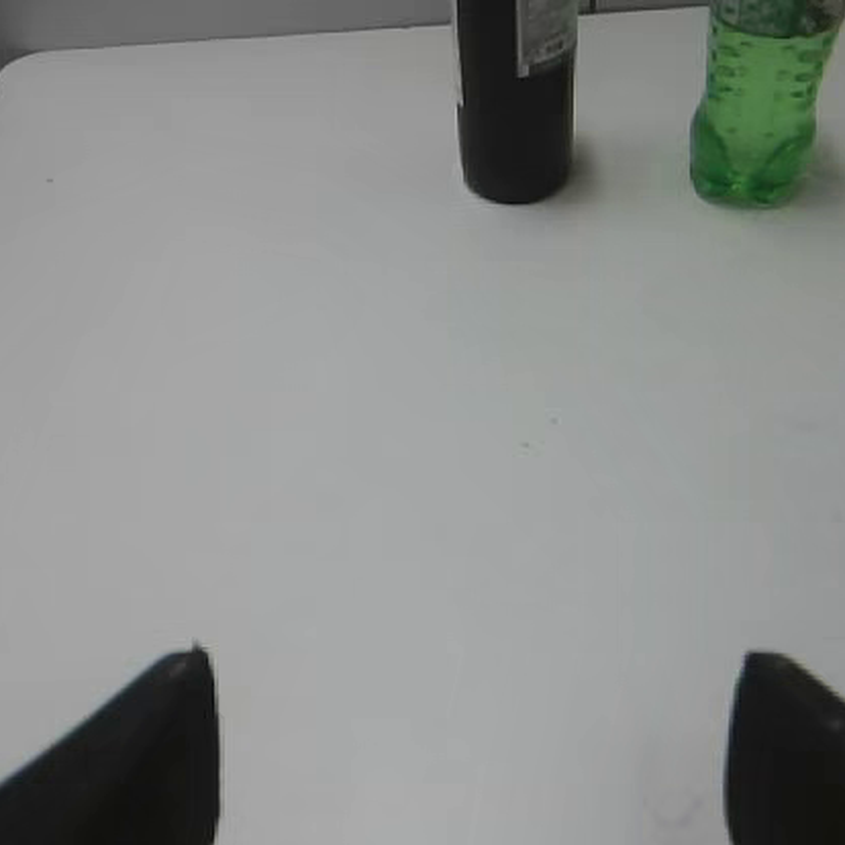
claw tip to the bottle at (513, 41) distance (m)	0.414
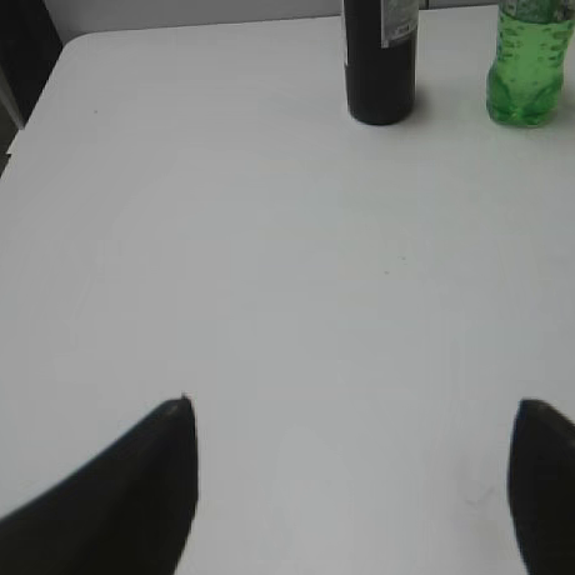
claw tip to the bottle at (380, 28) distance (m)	0.415
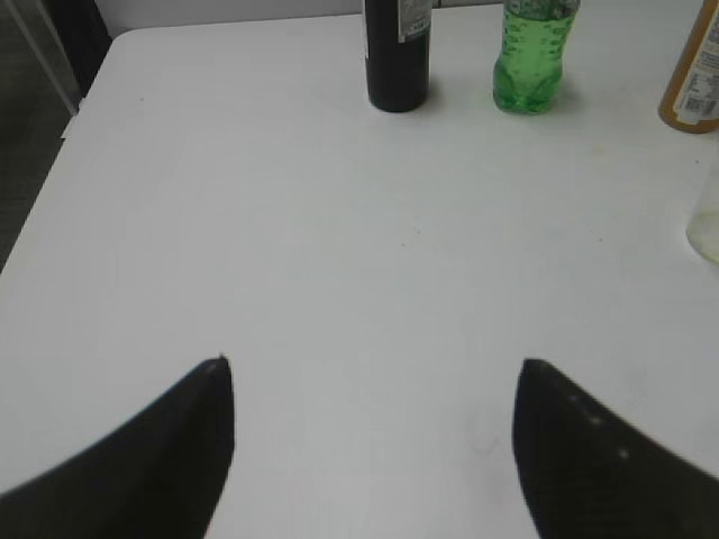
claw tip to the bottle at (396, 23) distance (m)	0.414
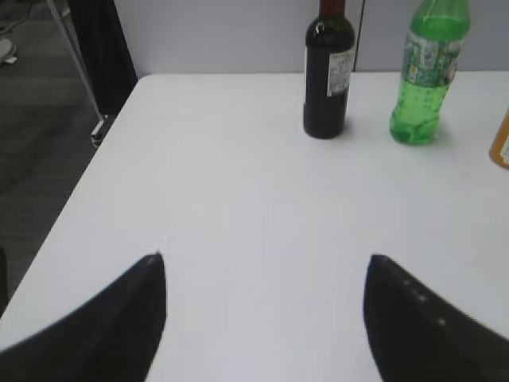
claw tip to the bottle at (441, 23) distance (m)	0.417
